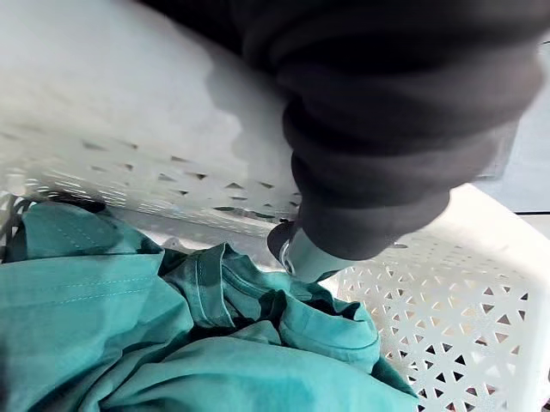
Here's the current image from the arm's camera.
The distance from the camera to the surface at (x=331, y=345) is 15 cm.
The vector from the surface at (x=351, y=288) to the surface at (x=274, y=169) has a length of 22 cm.
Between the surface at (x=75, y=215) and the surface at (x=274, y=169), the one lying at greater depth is the surface at (x=75, y=215).
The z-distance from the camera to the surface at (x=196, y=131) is 6 cm.
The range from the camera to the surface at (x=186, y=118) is 6 cm.
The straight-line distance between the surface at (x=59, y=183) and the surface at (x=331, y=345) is 16 cm.
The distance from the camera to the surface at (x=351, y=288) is 26 cm.
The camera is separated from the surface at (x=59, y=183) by 12 cm.
